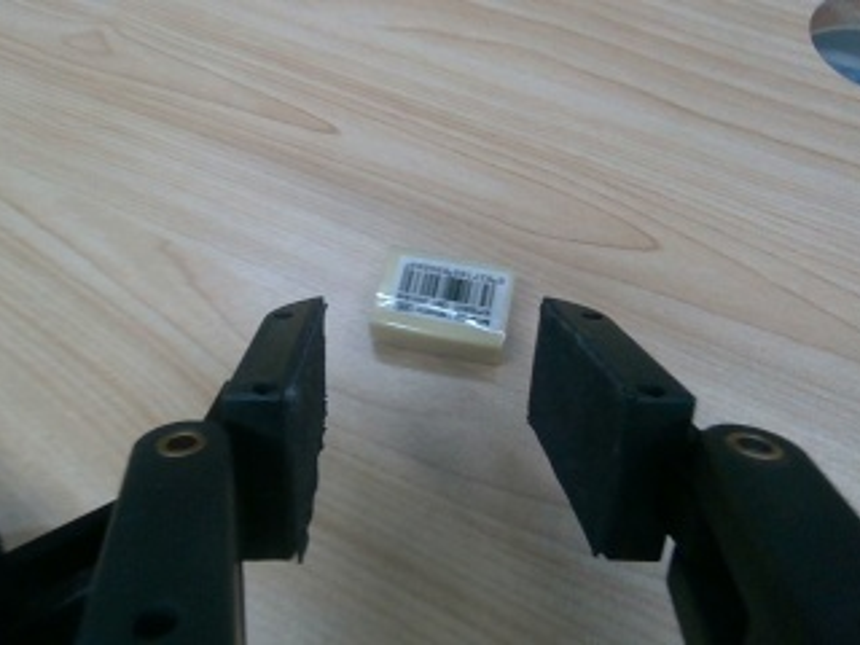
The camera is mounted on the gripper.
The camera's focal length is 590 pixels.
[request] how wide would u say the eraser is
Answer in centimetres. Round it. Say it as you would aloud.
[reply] two centimetres
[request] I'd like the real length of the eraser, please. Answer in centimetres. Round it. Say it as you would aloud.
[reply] three centimetres
